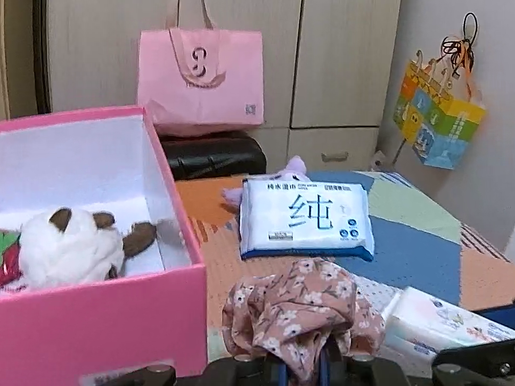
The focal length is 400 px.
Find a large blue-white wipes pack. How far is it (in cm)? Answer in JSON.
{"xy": [307, 219], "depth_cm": 36.7}
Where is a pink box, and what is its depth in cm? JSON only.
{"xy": [30, 329], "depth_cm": 13.6}
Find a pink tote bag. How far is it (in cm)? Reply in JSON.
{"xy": [200, 73], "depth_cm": 88.0}
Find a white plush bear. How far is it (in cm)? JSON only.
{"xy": [70, 248], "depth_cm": 23.9}
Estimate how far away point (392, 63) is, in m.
1.212
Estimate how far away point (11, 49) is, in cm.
81.6
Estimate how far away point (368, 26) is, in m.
1.089
